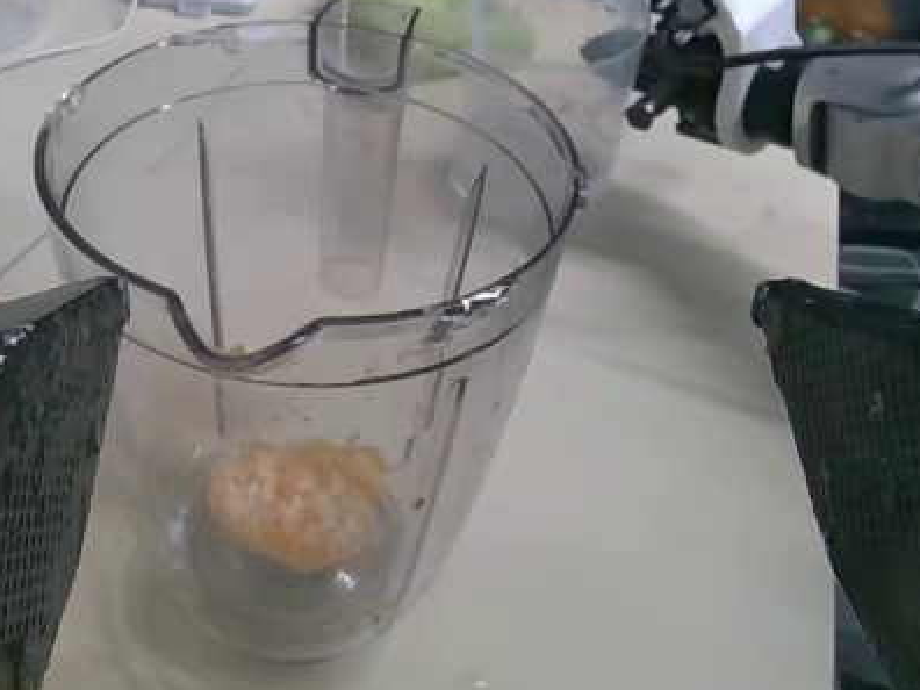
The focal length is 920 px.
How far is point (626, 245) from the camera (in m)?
0.48
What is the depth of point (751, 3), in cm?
43.0
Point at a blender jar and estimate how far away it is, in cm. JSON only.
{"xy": [347, 279], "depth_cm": 30.8}
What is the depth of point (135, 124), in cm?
24.9
